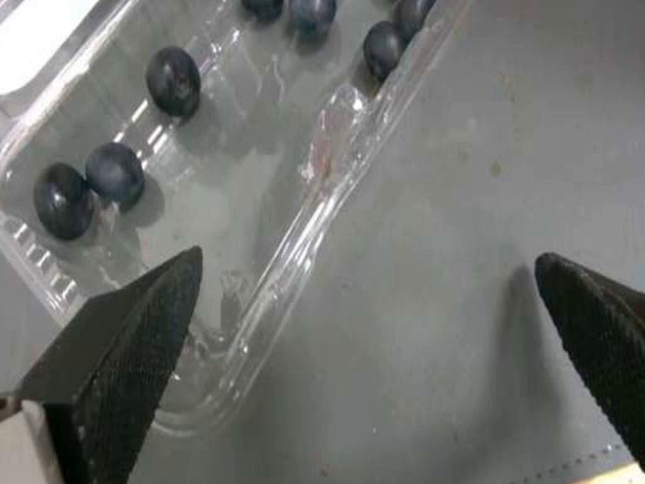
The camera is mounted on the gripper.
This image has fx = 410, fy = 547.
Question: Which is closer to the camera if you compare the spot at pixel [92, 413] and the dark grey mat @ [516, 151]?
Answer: The spot at pixel [92, 413].

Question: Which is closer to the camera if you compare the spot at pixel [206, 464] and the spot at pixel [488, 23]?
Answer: The spot at pixel [206, 464].

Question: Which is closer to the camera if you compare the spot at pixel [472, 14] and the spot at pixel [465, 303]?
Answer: The spot at pixel [465, 303].

